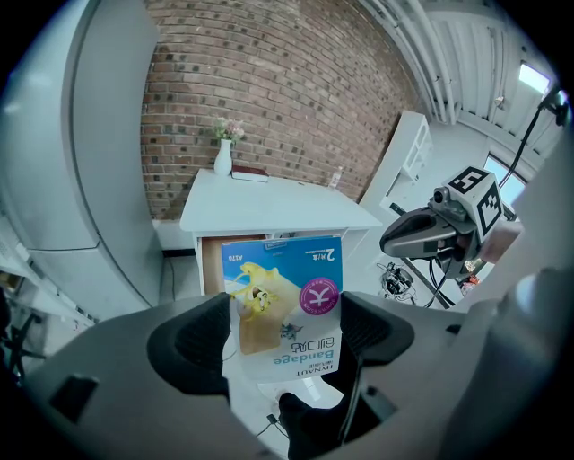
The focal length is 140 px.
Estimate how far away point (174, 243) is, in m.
0.957
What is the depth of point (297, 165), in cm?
109.4
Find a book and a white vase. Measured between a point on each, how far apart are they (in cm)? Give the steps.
Book: at (244, 172), depth ≈ 77.9 cm
White vase: at (224, 163), depth ≈ 72.8 cm
Difference across the image ≈ 12.1 cm
Depth difference = 77.9 - 72.8 = 5.1 cm
Straight-line distance = √(difference across the image² + depth difference²) = √(12.1² + 5.1²) = 13.1 cm
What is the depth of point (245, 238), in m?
0.715
